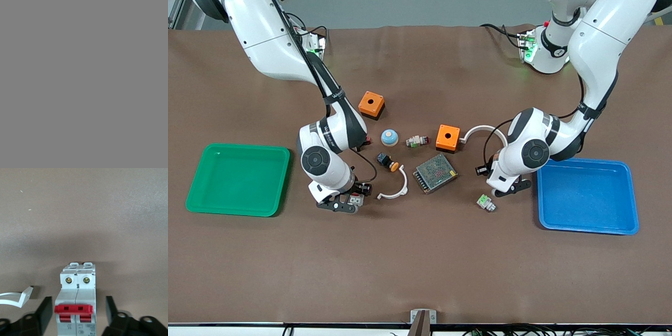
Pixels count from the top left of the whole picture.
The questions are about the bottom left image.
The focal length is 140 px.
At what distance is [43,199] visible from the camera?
0.545ft

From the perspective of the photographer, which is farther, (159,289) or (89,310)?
(159,289)

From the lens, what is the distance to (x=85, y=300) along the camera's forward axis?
0.120 m

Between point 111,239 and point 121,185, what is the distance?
0.064 m

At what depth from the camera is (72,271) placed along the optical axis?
5.71 inches

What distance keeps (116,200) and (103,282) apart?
0.341 ft

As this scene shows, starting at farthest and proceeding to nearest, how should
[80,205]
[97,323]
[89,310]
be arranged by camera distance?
[97,323] > [80,205] > [89,310]

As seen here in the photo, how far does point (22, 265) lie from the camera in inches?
7.26

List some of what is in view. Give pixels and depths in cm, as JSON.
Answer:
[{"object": "white-grey breaker", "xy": [77, 287], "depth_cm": 13.5}]

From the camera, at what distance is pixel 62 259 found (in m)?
0.178

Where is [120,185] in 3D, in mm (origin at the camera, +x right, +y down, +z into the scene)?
(42, -77, 156)

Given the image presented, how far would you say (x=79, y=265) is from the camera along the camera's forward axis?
0.559 ft

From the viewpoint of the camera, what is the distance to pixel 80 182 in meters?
0.159

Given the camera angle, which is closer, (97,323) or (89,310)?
(89,310)

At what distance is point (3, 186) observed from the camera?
16.7cm

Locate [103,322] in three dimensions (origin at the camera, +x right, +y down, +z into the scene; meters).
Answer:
(0.028, 0.101, 0.190)

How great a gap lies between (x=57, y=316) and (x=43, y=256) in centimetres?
8.5

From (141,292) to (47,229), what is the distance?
148mm
